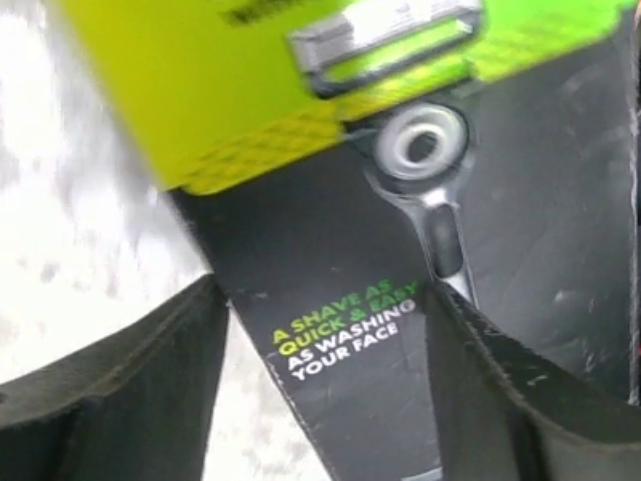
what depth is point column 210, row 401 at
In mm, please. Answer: About 129 millimetres.
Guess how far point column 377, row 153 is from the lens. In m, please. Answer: About 0.121 metres.
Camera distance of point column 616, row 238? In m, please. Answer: About 0.148 metres.
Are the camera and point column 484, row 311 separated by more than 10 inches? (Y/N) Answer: N.
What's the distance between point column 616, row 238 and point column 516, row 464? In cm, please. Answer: About 10.1 centimetres.
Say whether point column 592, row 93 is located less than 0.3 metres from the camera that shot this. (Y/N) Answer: Y.
